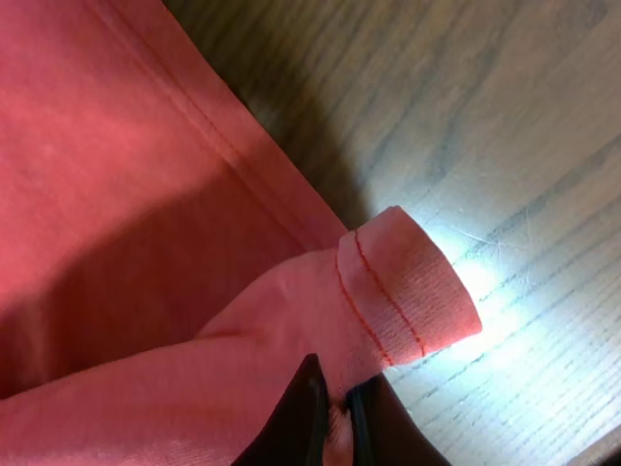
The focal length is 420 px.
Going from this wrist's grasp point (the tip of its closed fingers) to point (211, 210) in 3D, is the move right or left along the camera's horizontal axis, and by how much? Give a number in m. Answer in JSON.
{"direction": "left", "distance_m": 0.042}

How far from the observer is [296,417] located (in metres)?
0.066

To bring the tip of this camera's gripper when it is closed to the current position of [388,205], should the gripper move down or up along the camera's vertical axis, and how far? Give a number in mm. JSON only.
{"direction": "up", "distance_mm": 45}

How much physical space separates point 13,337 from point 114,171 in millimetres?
87

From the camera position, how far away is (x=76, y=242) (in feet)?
0.538

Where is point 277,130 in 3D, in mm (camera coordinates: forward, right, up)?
(151, -12, 37)

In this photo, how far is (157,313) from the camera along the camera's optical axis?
176mm

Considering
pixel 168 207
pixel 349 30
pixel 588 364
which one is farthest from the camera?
pixel 588 364

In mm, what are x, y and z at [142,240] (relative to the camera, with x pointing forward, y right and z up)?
(164, -64, -3)

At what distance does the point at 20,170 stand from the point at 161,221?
0.163 feet

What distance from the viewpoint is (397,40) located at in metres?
0.141

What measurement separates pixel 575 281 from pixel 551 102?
83 millimetres

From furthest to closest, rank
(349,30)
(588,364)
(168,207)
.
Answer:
(588,364)
(168,207)
(349,30)

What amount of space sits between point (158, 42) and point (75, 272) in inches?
3.68

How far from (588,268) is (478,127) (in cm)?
8.7

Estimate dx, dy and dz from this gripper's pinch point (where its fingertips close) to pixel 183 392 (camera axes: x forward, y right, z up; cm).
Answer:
(6.6, -5.3, -2.6)

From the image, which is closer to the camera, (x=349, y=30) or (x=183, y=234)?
(x=349, y=30)

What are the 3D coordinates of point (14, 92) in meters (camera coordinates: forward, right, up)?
(0.141, -0.096, 0.046)

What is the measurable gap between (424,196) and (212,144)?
3.24 inches

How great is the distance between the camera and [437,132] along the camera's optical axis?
154 millimetres

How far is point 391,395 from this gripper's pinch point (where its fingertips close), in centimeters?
2.5

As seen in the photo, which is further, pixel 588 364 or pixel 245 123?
pixel 588 364

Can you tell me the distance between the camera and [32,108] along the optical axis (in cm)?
14.3

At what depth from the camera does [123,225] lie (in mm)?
162

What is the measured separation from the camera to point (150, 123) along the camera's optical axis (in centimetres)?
14.7

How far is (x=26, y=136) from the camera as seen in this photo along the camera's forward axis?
0.483 feet
